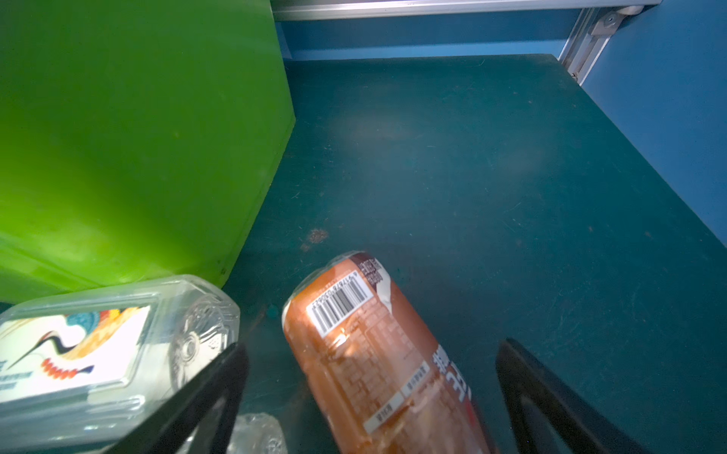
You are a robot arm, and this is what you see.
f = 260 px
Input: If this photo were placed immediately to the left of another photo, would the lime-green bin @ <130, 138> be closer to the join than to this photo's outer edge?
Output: No.
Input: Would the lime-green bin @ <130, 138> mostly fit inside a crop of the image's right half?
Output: No.
